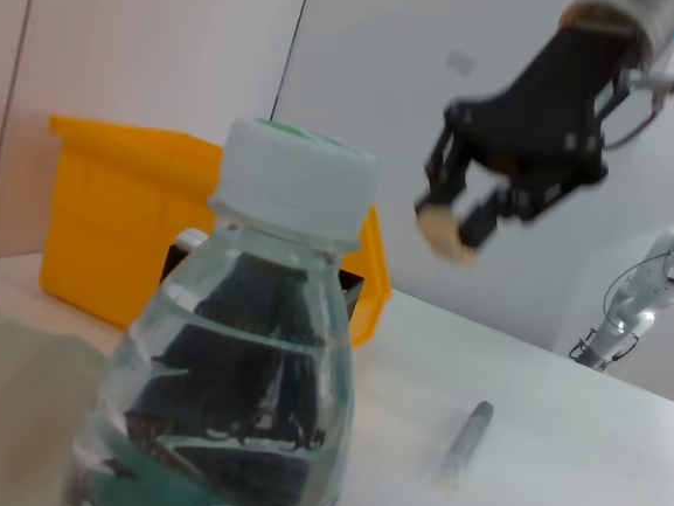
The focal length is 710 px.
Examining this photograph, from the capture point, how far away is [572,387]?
2.160ft

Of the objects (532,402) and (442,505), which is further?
(532,402)

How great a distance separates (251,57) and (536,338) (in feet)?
1.44

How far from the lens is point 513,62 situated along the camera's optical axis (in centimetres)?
77.2

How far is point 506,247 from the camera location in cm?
80.2

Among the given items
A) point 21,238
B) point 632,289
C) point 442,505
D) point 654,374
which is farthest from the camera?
point 654,374

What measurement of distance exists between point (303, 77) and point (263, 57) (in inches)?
3.00

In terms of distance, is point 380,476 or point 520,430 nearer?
point 380,476

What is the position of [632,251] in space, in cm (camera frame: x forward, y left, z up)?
(240.5, -98.5, 0.4)

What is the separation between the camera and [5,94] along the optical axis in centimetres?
47.3

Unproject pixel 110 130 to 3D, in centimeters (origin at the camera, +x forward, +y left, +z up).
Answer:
(48.1, 15.2, 8.3)

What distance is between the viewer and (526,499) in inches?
16.46

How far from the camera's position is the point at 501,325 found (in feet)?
2.67

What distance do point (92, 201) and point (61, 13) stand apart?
143 millimetres

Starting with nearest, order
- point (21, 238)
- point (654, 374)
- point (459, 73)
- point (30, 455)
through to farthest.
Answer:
1. point (30, 455)
2. point (21, 238)
3. point (459, 73)
4. point (654, 374)

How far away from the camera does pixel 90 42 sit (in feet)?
1.73

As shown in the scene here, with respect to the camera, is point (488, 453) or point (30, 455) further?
point (488, 453)

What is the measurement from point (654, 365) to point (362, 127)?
1.80 metres

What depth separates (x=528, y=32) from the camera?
76.4cm

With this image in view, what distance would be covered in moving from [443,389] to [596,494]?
136mm

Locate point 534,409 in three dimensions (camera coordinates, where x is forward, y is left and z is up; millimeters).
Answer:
(571, -157, -125)

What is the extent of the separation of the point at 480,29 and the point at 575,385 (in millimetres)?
386

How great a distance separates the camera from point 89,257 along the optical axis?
45.8 centimetres
